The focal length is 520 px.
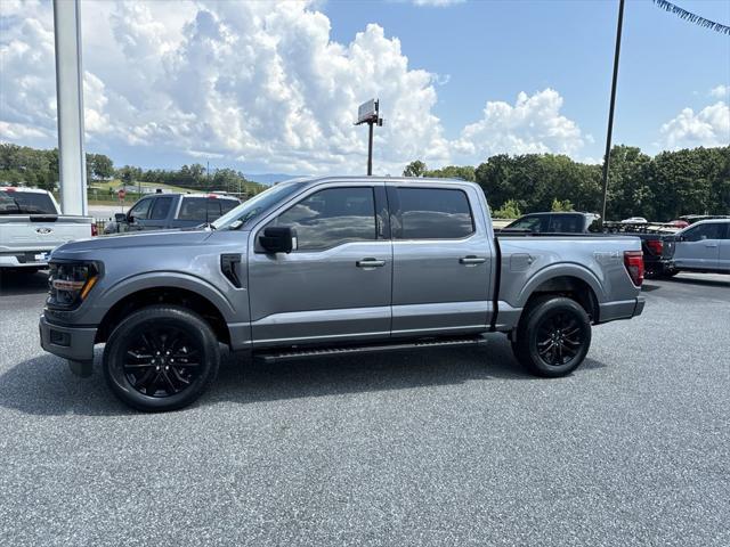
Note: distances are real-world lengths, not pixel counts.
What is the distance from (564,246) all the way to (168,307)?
3.73 m

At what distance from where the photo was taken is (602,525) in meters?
2.73

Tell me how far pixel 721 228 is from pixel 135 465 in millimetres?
14465

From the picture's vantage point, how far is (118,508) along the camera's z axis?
279cm

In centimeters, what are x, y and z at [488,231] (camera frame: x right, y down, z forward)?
(118, -40, 497)

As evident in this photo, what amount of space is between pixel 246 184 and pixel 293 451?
1956 inches

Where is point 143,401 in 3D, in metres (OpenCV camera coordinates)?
(-1.70, 0.98, 4.01)

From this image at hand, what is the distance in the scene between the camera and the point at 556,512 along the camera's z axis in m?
2.84

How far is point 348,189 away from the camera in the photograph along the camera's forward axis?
457 cm

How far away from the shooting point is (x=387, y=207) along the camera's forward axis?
4.65 metres

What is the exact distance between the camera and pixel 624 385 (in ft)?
16.4

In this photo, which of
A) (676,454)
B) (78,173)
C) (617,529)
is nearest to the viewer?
(617,529)

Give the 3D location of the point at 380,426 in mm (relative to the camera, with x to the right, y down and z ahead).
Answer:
(115, 1146, 3910)

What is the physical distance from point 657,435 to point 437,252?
222 cm

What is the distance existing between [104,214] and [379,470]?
3883 cm

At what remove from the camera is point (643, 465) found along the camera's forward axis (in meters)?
3.39

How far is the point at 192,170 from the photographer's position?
7994 centimetres

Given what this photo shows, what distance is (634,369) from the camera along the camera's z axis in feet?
18.1

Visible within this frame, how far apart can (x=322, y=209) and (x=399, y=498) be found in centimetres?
244

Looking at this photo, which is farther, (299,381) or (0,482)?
(299,381)

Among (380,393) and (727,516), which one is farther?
(380,393)

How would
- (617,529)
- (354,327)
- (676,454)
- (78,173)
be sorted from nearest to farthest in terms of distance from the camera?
(617,529)
(676,454)
(354,327)
(78,173)

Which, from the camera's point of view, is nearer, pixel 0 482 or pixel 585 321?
pixel 0 482
